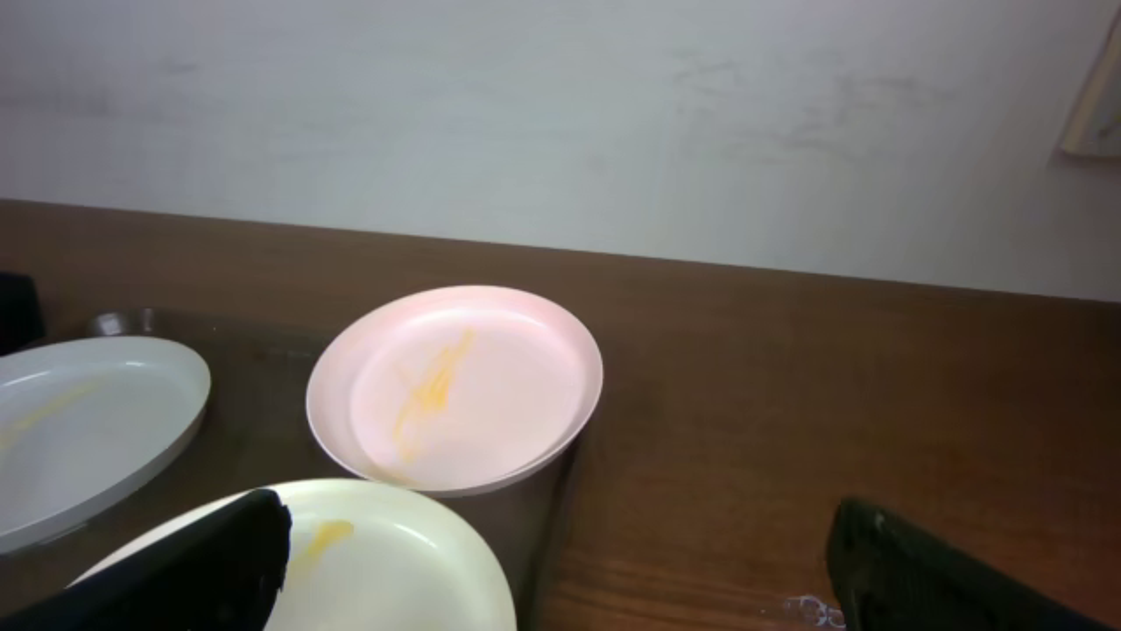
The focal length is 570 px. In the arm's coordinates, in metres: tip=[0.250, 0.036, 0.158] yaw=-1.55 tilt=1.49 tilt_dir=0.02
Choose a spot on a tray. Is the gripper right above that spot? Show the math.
Tray: pixel (254, 449)
Where the gripper would land: below the image
Offset right in the image: about -0.180 m
Offset up in the image: about 0.194 m
Image right, in the arm's axes = (cos(yaw), sin(yaw)) = (cos(-1.55), sin(-1.55)) = (0.021, -1.000)
Image up, in the arm's axes = (-sin(yaw), cos(yaw)) = (1.000, 0.021)
Move = offset right * image right + offset up * image up = -0.180 * (0.021, -1.000) + 0.194 * (1.000, 0.021) = (0.190, 0.184) m
Goal = tip + move = (0.250, 0.036) + (0.190, 0.184) = (0.440, 0.220) m
Distance to move = sqrt(0.190^2 + 0.184^2) = 0.264 m
Lined up (within 0.02 m)? 0.264 >= 0.02, so no
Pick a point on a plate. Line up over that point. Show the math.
Plate: pixel (102, 397)
Where the gripper would land: below the image
Offset right in the image: about -0.305 m
Offset up in the image: about 0.238 m
Image right, in the arm's axes = (cos(yaw), sin(yaw)) = (cos(-1.55), sin(-1.55)) = (0.021, -1.000)
Image up, in the arm's axes = (-sin(yaw), cos(yaw)) = (1.000, 0.021)
Move = offset right * image right + offset up * image up = -0.305 * (0.021, -1.000) + 0.238 * (1.000, 0.021) = (0.232, 0.310) m
Goal = tip + move = (0.250, 0.036) + (0.232, 0.310) = (0.482, 0.346) m
Distance to move = sqrt(0.232^2 + 0.310^2) = 0.387 m
Lined up before moving (within 0.02 m)? 0.387 >= 0.02, so no
